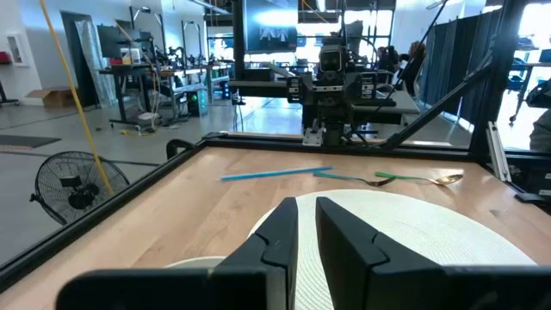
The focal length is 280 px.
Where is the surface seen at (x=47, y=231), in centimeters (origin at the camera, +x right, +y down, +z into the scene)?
(-150.8, 48.0, 180.8)

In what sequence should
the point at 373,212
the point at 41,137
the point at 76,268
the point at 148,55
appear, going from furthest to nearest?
1. the point at 148,55
2. the point at 41,137
3. the point at 373,212
4. the point at 76,268

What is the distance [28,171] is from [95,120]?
2168mm

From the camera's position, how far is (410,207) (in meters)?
0.48

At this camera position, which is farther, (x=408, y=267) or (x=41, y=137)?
(x=41, y=137)

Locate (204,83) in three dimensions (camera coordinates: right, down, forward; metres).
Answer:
(-1.409, -1.421, 5.348)

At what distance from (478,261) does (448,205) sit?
15.8 centimetres

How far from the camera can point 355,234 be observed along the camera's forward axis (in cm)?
7.3

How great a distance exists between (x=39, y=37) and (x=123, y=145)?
330.4 cm

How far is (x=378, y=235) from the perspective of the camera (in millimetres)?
73

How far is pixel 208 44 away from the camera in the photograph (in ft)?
16.45

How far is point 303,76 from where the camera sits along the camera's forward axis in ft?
1.91

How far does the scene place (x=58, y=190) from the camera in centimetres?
158.9

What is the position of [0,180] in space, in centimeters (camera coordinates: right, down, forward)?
(-254.6, 20.6, 253.8)

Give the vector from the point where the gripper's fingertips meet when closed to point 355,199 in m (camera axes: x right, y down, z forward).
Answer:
(0.133, 0.057, 0.401)

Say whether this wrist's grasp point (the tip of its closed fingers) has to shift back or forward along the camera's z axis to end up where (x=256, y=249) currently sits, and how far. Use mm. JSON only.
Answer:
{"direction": "back", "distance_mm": 44}

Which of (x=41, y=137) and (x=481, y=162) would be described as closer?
(x=481, y=162)

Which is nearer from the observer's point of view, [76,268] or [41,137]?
[76,268]

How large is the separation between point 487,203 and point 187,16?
566.9 centimetres

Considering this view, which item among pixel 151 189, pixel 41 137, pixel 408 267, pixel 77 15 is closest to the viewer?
pixel 408 267

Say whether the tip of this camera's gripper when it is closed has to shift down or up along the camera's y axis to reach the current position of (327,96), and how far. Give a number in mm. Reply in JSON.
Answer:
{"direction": "up", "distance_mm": 151}

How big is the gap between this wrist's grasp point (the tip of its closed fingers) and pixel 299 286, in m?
0.24

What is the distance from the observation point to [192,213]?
18.20 inches

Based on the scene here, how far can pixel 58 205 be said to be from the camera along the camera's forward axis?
5.330 feet

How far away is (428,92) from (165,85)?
14.294 ft

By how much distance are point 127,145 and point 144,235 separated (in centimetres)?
360.0

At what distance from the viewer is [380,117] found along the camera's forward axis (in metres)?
1.05
